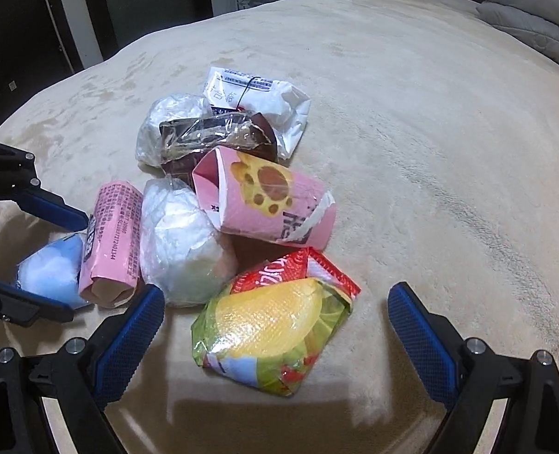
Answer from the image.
If I'm looking through this camera, how far away is the spot at (122, 416)?
=> around 10.0 centimeters
Which is the far one, the spot at (70, 151) or the spot at (278, 170)?
=> the spot at (70, 151)
Camera-to-spot at (216, 178) range?
=> around 11.0 centimeters
Looking at this photo, what's the depth of the spot at (255, 141)?
=> around 12.9 centimeters
For this image, determine the depth of the spot at (424, 285).
=> around 12.6 centimeters
How far is the spot at (102, 301) from me, looking through this camera?
=> around 11.9 centimeters
Measure how far the spot at (255, 141) and the spot at (102, 301) are from each other.
=> around 11.0 centimeters
What's the straight distance from the spot at (70, 151) over to the spot at (216, 178)?
=> around 20.0 centimeters
